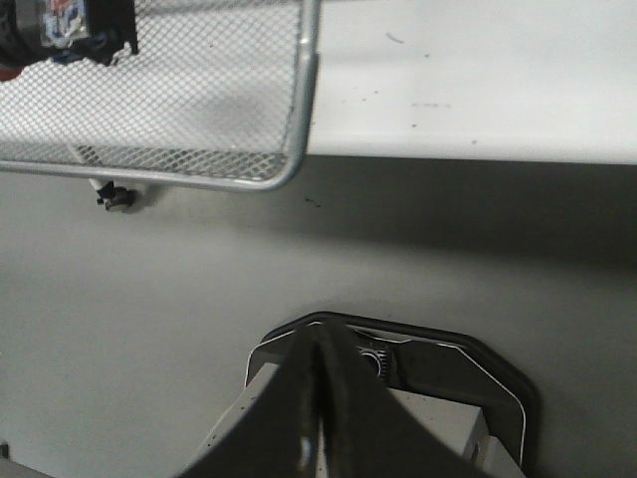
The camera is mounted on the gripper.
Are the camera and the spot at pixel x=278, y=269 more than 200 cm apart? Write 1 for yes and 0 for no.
0
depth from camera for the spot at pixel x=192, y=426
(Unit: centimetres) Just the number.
127.6
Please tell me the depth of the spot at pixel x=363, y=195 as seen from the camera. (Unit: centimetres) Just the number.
111.1
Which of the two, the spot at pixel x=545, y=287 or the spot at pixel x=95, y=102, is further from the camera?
spot at pixel x=545, y=287
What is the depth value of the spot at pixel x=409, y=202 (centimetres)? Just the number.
106.3
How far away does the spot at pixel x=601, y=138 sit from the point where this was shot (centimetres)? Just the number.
23.5
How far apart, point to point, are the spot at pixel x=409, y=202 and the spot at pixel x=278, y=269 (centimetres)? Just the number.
36.0
